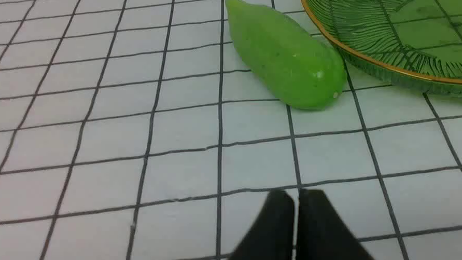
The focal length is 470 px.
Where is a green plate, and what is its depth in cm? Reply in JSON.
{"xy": [449, 19], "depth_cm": 39.6}
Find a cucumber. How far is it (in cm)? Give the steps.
Position in the image: (286, 56)
Opposite edges: (260, 80), (299, 24)
Span in the image = √((299 - 260)² + (80 - 24)²) = 68 px
True span ≈ 4.8 cm
Depth = focal length × true span / span in the image = 470 × 4.8 / 68 = 33.2 cm
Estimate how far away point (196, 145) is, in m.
0.306
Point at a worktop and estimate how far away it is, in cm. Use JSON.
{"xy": [107, 122], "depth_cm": 32.8}
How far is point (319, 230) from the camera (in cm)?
9.3
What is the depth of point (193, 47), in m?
0.393
